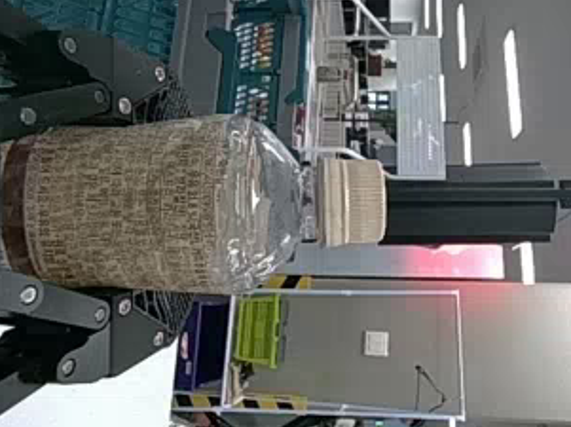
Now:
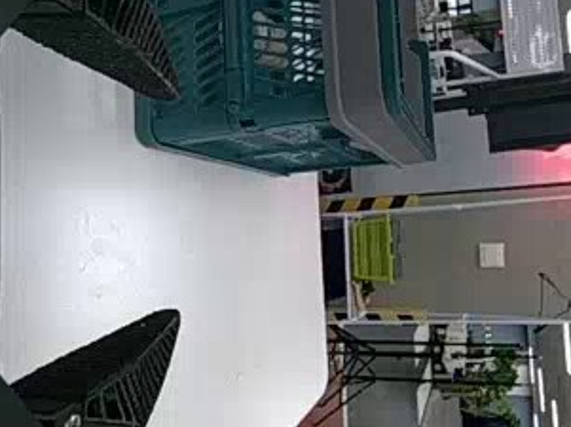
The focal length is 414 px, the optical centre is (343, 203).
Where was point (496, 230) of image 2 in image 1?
[381, 319]
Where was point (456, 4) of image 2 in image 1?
[375, 99]
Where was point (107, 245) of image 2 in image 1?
out of view
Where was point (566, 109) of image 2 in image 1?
[444, 214]
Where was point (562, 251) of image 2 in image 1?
[440, 344]
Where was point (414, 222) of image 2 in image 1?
[303, 305]
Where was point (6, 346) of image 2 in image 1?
out of view
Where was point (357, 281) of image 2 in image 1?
[236, 363]
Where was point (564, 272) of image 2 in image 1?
[440, 365]
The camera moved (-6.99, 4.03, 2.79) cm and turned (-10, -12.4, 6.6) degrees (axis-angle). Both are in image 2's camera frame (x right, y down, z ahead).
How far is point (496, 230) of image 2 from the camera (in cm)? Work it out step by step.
Match in image 1: (381, 319)
Lens distortion: small
Corrected for the turn = (381, 319) rotated by (10, 12.4, -6.6) degrees = (481, 237)
Disparity in x = 481 - 496 = -15 px
Pixels from centre = 481 - 343 = 138 px
Depth = (focal length * move right - pixels from centre * move ahead) / disparity = (414 * (-6.99) - 138 * 2.79) / (-15) = (-2893.86 - 385.02) / (-15) = -3278.88 / (-15) = 218.6 cm
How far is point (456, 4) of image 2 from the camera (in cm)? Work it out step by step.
Match in image 1: (375, 99)
Lens distortion: small
Corrected for the turn = (375, 99) rotated by (10, 12.4, -6.6) degrees = (455, 3)
Disparity in x = 455 - 456 = -1 px, too small to triangulate
Depth by eye: about 897.3 cm
